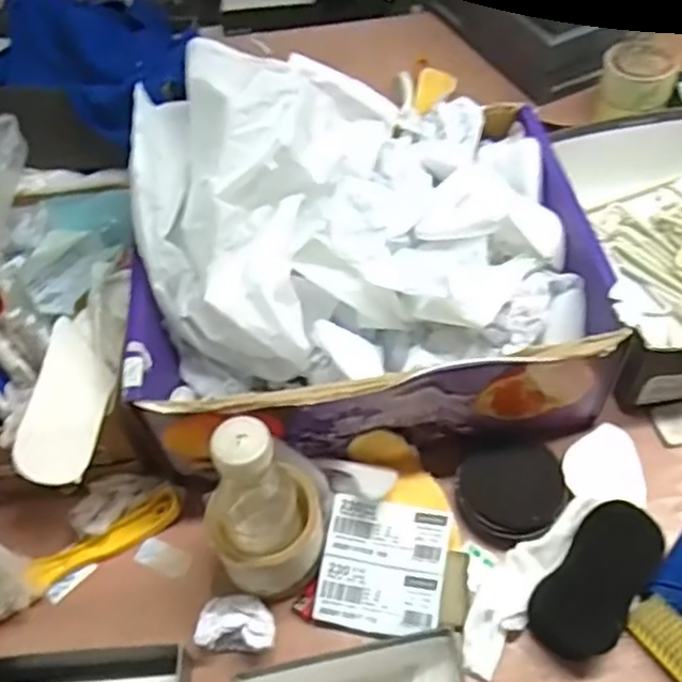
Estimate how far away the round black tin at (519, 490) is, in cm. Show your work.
Edge pixels: (454, 496), (570, 496)
Physical size ≈ 10.0 cm
Size in pixels = 570 − 454 = 116 px
Focal length ≈ 730 px
Distance = focal length × physical size / size in pixels = 730 × 10.0 / 116 = 62.9 cm
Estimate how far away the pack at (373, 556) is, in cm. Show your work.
Edge pixels: (394, 503), (369, 635)
Physical size ≈ 10.9 cm
Size in pixels = √((394 − 369)² + (635 − 503)²) = 134 px
Distance = focal length × physical size / size in pixels = 730 × 10.9 / 134 = 59.4 cm
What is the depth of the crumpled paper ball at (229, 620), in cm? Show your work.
Edge pixels: (196, 625), (275, 625)
Physical size ≈ 6.4 cm
Size in pixels = 275 − 196 = 79 px
Distance = focal length × physical size / size in pixels = 730 × 6.4 / 79 = 59.1 cm
